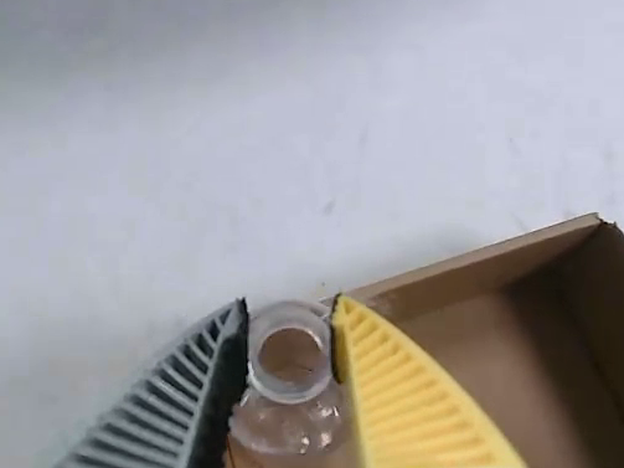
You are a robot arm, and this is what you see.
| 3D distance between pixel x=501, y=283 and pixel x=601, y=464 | 7.7 centimeters |
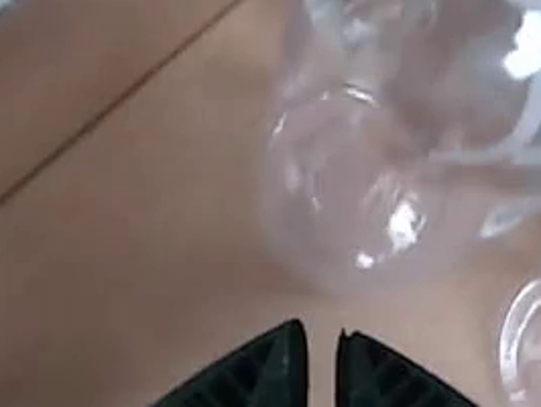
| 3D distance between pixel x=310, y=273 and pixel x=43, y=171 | 5.8 centimeters |
